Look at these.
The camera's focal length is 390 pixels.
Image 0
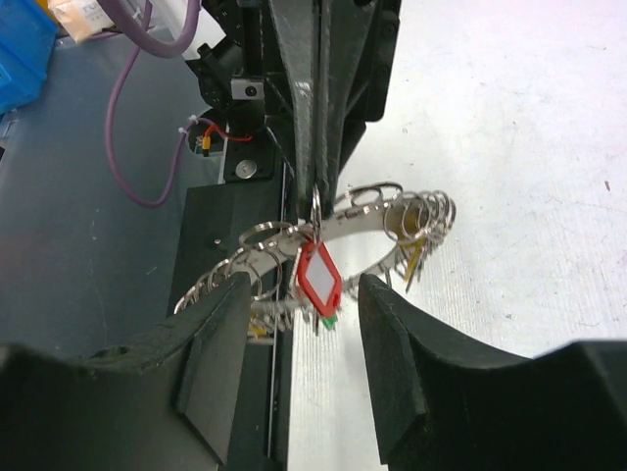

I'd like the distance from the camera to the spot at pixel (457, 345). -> 3.1 inches
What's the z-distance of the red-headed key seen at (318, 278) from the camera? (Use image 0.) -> 6.4 inches
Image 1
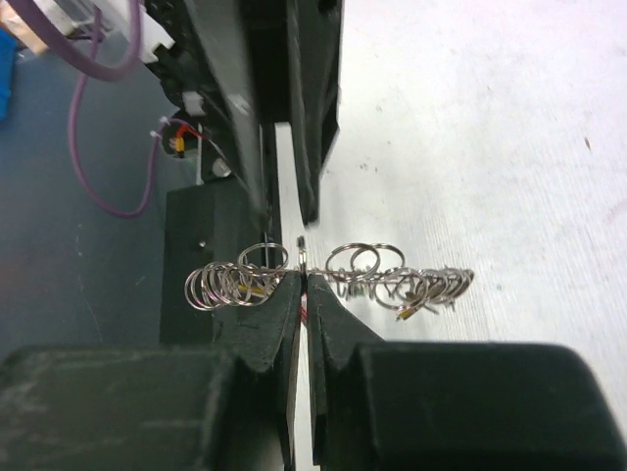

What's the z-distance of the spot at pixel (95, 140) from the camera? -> 23.9 inches
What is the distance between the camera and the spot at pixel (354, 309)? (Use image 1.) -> 16.2 inches
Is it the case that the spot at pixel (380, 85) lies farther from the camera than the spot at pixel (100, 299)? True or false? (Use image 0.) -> false
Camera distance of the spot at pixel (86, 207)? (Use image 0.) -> 22.3 inches
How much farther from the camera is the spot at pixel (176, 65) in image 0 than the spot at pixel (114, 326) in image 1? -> 7.1 inches
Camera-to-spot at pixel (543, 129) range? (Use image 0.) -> 18.1 inches
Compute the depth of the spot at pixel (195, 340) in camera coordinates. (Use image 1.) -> 17.4 inches
